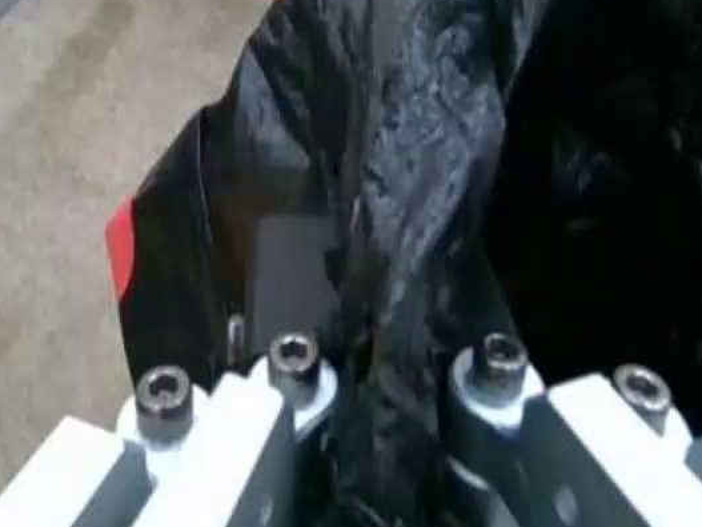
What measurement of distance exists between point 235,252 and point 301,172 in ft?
0.065

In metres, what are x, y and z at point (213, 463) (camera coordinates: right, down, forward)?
(-0.017, 0.018, 0.081)

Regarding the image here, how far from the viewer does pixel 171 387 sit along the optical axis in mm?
94

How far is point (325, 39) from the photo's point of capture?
13.2cm

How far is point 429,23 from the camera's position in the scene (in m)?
0.108

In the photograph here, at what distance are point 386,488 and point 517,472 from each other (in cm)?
1.8

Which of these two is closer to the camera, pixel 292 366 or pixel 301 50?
pixel 292 366

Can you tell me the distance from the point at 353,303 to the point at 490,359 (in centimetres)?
2.1

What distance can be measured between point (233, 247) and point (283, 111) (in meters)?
0.024

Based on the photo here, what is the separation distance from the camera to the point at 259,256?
11.6cm

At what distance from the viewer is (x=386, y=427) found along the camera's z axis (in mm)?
96

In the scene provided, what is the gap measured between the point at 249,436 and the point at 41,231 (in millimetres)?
541

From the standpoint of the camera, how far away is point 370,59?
0.113 m

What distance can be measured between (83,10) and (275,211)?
0.764 metres

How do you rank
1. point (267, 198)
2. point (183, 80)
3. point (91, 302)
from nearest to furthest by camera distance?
point (267, 198) < point (91, 302) < point (183, 80)

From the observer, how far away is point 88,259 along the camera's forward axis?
1.847 ft

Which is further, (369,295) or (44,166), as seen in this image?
(44,166)

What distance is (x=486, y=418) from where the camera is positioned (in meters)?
0.097

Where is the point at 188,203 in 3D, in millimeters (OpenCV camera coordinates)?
(-37, -10, 147)

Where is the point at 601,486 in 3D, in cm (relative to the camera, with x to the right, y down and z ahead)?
(2.9, 1.9, 7.9)

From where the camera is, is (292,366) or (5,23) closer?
(292,366)

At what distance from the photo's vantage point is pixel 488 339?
0.335ft

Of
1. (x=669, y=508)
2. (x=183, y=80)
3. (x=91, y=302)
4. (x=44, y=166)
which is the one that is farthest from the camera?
(x=183, y=80)
